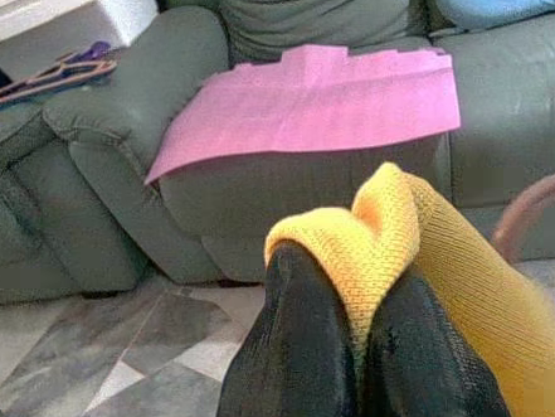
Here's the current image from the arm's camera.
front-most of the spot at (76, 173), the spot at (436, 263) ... The spot at (436, 263).
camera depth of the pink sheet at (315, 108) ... 96.9 centimetres.
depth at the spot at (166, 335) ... 124.2 centimetres.
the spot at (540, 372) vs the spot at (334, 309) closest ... The spot at (334, 309).
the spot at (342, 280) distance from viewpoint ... 7.4 centimetres.
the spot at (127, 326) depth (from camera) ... 131.0 centimetres.
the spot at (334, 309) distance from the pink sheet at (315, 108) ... 92.5 centimetres.
